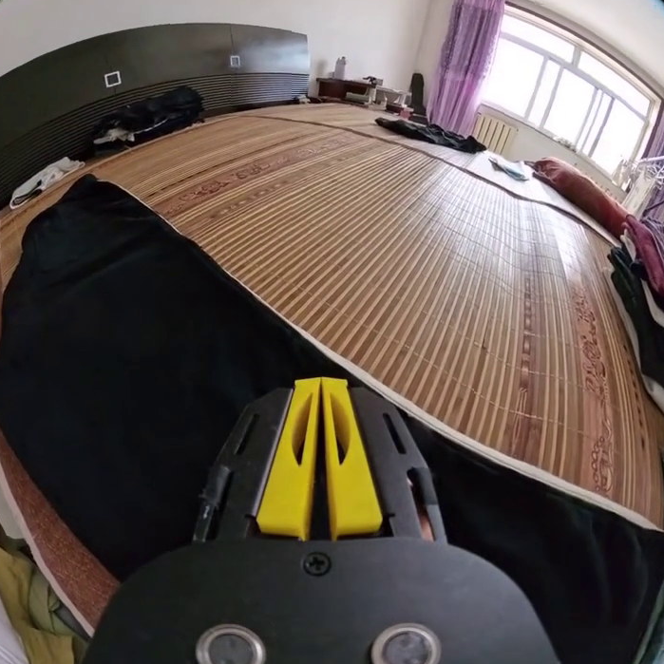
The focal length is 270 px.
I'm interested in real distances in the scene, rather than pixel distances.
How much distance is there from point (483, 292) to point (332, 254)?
0.687ft

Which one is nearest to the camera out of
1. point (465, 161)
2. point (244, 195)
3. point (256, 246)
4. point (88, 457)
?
point (88, 457)

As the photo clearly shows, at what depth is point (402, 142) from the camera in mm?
803

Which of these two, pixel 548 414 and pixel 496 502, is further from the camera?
pixel 548 414

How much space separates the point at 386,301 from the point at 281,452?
0.24 meters

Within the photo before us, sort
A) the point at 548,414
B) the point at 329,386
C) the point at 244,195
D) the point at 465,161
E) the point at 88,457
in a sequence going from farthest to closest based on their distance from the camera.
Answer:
the point at 465,161 → the point at 244,195 → the point at 548,414 → the point at 88,457 → the point at 329,386

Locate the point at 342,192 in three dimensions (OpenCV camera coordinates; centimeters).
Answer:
(2.1, -25.6, 45.7)

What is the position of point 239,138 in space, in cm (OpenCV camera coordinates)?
(-27.2, -59.6, 67.0)

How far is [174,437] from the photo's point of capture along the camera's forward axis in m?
0.17

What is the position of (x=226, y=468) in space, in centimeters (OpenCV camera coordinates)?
(-3.0, 3.9, 6.7)

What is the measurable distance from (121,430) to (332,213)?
395 millimetres

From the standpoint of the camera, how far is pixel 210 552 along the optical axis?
4.0 centimetres

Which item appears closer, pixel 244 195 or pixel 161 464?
pixel 161 464

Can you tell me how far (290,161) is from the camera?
54.6 centimetres

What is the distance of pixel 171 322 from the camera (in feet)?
0.75

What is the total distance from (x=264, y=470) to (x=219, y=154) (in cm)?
74.5

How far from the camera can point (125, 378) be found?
18.7 centimetres

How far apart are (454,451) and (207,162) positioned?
71.1 centimetres

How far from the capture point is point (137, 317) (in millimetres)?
226

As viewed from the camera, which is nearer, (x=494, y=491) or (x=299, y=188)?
(x=494, y=491)

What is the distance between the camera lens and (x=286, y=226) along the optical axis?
14.34 inches

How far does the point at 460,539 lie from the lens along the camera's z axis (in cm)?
13.7

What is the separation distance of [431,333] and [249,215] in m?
0.31
